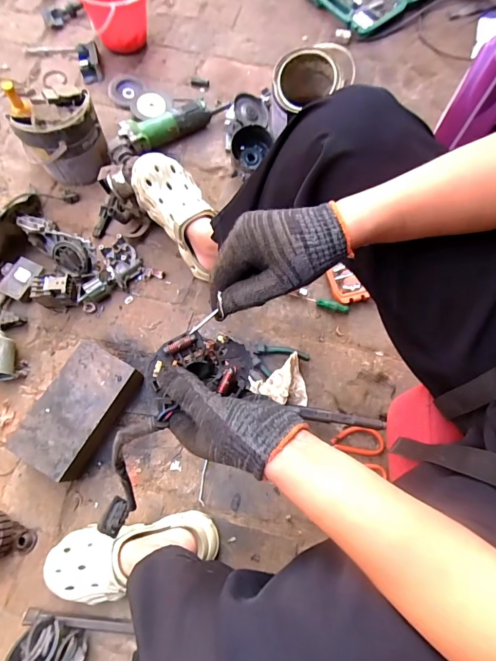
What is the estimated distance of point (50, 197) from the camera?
2.782 feet

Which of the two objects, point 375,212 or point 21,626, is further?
point 21,626

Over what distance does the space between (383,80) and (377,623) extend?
1.121 meters

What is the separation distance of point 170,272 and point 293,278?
1.768 ft

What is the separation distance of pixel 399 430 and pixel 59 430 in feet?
1.863

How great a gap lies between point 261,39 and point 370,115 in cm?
82.3

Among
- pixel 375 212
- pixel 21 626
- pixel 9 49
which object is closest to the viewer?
pixel 375 212

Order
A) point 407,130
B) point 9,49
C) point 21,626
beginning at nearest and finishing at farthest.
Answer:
point 407,130
point 21,626
point 9,49

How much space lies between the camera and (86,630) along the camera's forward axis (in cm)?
60.8

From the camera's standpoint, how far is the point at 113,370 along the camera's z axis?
27.24 inches

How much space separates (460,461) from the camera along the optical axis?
414mm

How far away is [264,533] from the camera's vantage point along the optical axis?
66.9 centimetres

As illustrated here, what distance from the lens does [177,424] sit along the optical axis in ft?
1.104

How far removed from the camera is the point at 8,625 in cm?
61.6

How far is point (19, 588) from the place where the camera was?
2.080 ft

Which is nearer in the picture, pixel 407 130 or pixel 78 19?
pixel 407 130

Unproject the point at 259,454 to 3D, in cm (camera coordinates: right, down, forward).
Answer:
(0.9, 9.6, 29.4)

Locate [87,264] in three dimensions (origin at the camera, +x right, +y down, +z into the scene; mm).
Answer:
(-318, -130, 772)

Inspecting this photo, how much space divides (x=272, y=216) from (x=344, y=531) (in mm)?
256

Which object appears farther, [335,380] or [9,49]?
[9,49]

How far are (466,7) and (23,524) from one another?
1657 millimetres

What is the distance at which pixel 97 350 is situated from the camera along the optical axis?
0.703 metres

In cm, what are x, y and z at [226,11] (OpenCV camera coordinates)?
(-5.5, -82.5, 100.2)
